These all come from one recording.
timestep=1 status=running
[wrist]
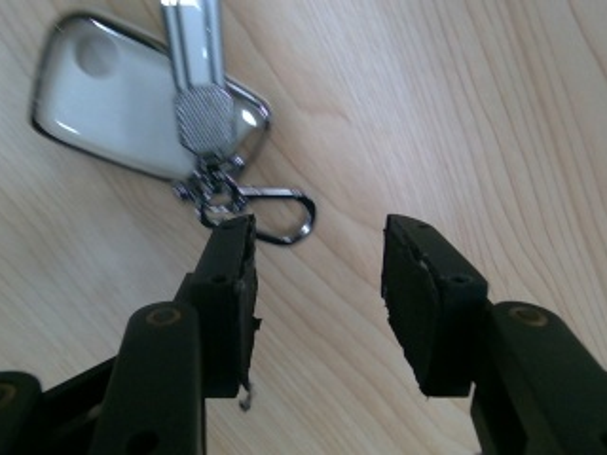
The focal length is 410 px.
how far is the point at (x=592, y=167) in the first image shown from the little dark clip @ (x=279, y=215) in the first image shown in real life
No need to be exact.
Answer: 5 inches
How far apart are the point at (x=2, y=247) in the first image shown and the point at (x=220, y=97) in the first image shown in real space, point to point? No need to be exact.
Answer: 4 inches
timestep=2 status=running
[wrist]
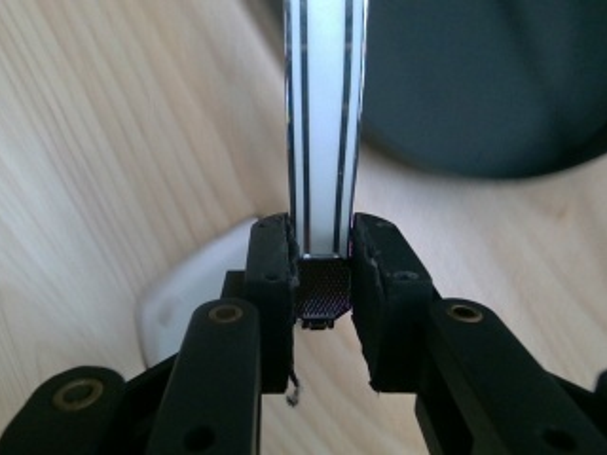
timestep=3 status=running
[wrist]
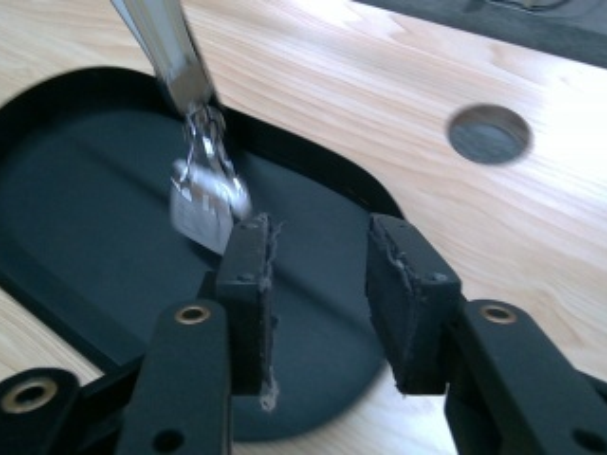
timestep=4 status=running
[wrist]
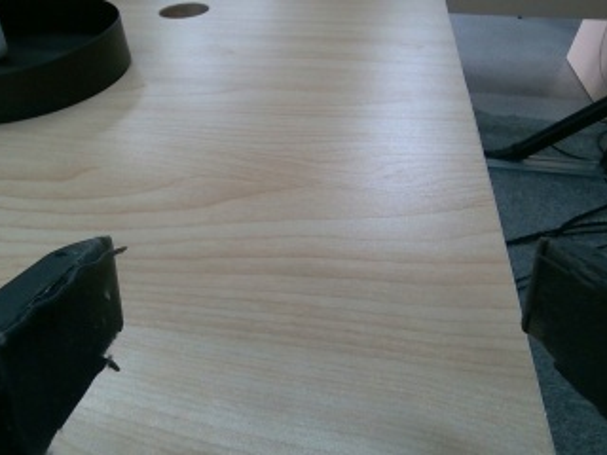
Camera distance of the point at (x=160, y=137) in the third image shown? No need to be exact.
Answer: 11 inches
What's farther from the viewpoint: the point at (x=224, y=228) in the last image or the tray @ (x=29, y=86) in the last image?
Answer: The tray @ (x=29, y=86) in the last image
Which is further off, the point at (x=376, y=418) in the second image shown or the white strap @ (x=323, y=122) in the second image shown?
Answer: The point at (x=376, y=418) in the second image shown
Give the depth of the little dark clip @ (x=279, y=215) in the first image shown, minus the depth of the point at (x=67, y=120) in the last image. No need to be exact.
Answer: -4 inches
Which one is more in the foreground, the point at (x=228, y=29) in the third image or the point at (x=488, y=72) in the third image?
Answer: The point at (x=488, y=72) in the third image
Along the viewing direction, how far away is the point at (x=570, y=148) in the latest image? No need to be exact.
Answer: 51 inches
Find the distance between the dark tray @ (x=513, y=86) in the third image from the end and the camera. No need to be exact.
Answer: 7 inches
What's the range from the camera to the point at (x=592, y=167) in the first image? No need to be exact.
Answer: 6 inches
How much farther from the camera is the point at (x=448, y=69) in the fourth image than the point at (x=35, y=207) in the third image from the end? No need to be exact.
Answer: 5 inches
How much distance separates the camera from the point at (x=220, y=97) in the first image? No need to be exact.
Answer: 4 inches
